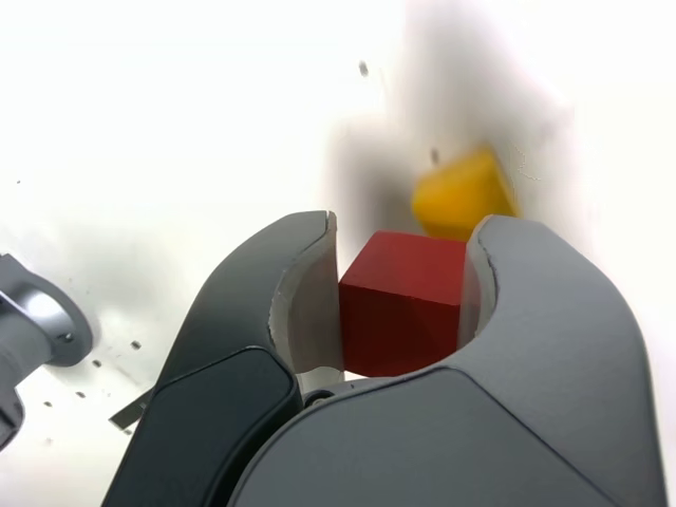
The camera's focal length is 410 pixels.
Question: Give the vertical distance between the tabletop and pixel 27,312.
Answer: 2.4cm.

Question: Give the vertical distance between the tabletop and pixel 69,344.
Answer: 1.6cm.

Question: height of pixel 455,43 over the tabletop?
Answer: 0.0cm.

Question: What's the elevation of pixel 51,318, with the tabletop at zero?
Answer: 1.7cm.

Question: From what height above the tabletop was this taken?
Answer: 22.0cm.

